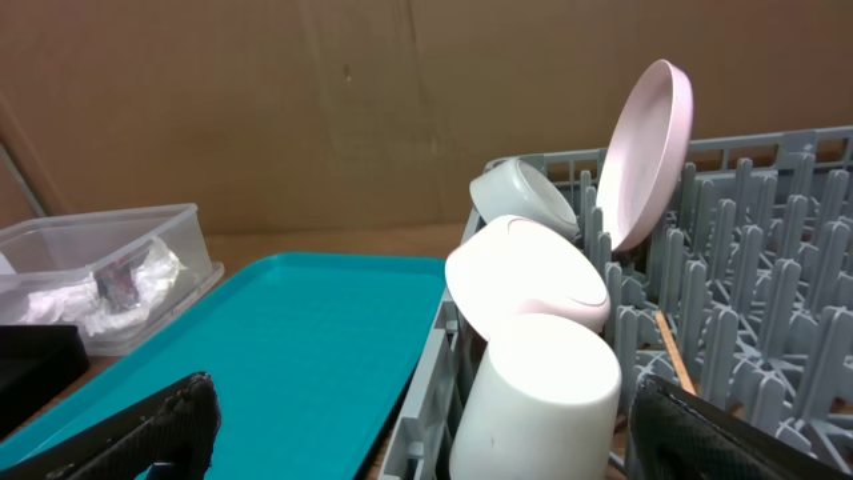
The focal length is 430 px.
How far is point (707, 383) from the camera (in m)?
0.264
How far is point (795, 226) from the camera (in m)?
0.361
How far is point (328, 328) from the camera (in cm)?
45.3
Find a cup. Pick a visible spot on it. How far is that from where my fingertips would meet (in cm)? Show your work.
Where the fingertips would meet: at (421, 397), depth ≈ 9.5 cm
Cup: at (541, 392), depth ≈ 16.6 cm
Forward = object depth - fingertip depth = 16.6 - 9.5 = 7.1 cm
Right of the fingertips ≈ 4.6 cm
Down from the fingertips ≈ 2.5 cm
Distance = sqrt(forward^2 + right^2 + down^2) = sqrt(7.1^2 + 4.6^2 + 2.5^2) = 8.8 cm
